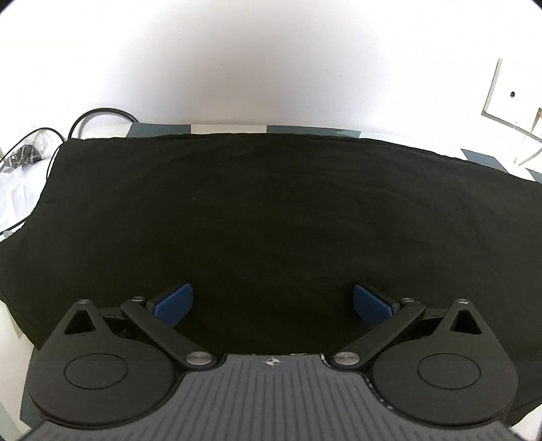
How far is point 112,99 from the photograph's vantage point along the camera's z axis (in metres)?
0.27

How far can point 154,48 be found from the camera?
0.739 feet

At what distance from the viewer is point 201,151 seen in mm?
227

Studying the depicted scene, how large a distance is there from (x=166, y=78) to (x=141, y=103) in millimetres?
54

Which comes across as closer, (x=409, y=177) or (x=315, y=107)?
(x=409, y=177)

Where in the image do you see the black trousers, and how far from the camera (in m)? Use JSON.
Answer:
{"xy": [271, 221], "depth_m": 0.185}

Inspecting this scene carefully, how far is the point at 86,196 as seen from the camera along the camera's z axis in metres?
0.20

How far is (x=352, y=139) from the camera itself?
248mm

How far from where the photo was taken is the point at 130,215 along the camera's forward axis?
188 millimetres

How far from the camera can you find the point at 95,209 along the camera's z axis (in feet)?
0.63

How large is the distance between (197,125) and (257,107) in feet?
0.26

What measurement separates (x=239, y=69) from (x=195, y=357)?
290 millimetres

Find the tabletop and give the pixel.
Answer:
(230, 129)

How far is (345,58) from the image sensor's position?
0.768 ft

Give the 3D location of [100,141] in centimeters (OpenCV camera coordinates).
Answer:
(-21.4, -10.2, 24.6)

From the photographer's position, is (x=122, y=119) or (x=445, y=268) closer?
(x=445, y=268)

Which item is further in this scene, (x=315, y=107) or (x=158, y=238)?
(x=315, y=107)

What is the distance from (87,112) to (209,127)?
207 mm

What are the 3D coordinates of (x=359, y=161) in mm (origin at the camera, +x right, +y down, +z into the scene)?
(85, -62, 234)
